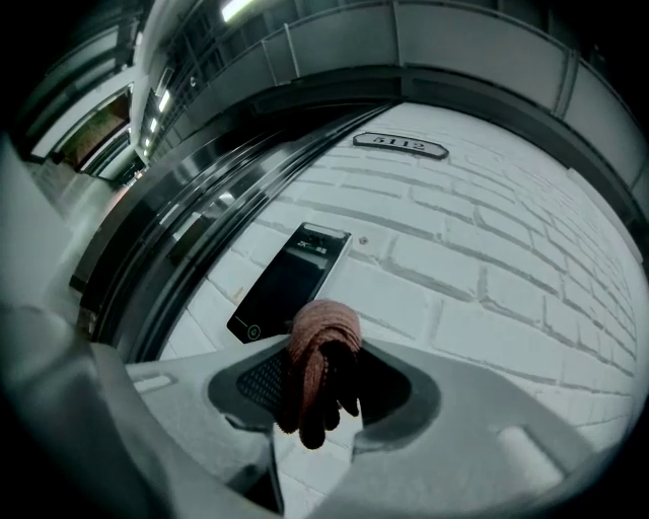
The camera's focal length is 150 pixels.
[request] Of the two, the surface at (200, 261) and the room number plate at (400, 144), which one is farther back? Answer in a sentence.
[reply] As for the surface at (200, 261) and the room number plate at (400, 144), the farther away is the room number plate at (400, 144).
[request] Given the cloth at (319, 350) and the surface at (367, 192), return the one farther from the camera. Answer in a sentence.
[reply] Between the cloth at (319, 350) and the surface at (367, 192), the more distant from the lens is the surface at (367, 192).
[request] the depth at the surface at (280, 234)? Answer in a sentence.
[reply] The surface at (280, 234) appears at a camera distance of 9.1 inches.
[request] How far are the cloth at (319, 350) and the room number plate at (400, 144) from each other? Answer in a sentence.
[reply] Measured point to point, the cloth at (319, 350) and the room number plate at (400, 144) are 19.4 inches apart.
[request] The surface at (238, 260) is how far from the camera? Answer in a sentence.
[reply] Seen from the camera, the surface at (238, 260) lies at a depth of 8.6 inches.
